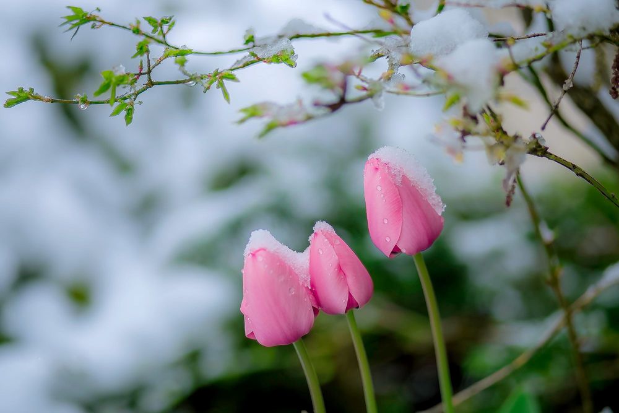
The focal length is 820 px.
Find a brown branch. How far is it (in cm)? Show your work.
Pixel: (564, 86)
Edges: (542, 130), (582, 40)
Span in pixels = sqrt((582 - 542)^2 + (130 - 40)^2) = 98 px
Physical span: about 4.6 cm
Depth = focal length * physical span / span in pixels = 820 * 4.6 / 98 = 38.5 cm
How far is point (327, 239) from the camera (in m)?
0.436
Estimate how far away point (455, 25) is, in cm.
42.1
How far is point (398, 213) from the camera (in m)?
0.440
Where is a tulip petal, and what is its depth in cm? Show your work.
Pixel: (382, 207)
Edges: (374, 158), (389, 255)
Span in pixels = sqrt((389 - 374)^2 + (255 - 158)^2) = 98 px
Physical span: about 5.3 cm
Depth = focal length * physical span / span in pixels = 820 * 5.3 / 98 = 44.3 cm
